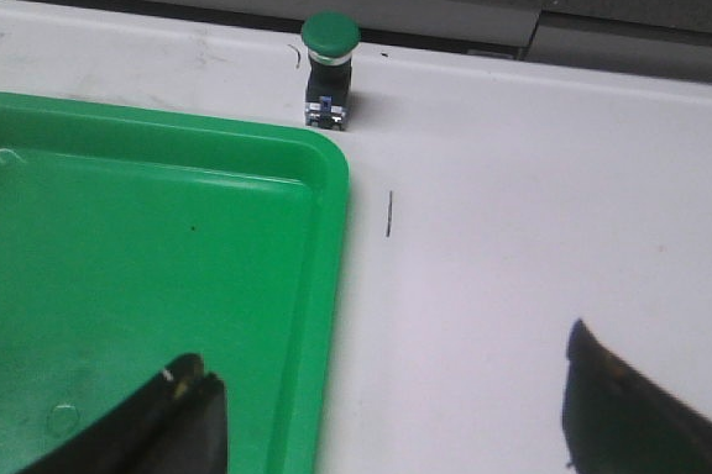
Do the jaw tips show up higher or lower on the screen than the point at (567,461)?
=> higher
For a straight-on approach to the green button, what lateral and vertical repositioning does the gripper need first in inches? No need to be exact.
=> left 1 / up 2
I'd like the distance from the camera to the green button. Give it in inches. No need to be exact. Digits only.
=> 15
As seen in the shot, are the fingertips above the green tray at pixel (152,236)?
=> no
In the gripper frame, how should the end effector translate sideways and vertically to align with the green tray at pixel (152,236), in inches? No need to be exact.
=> left 6 / down 3
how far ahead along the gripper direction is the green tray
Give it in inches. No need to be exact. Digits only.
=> 10
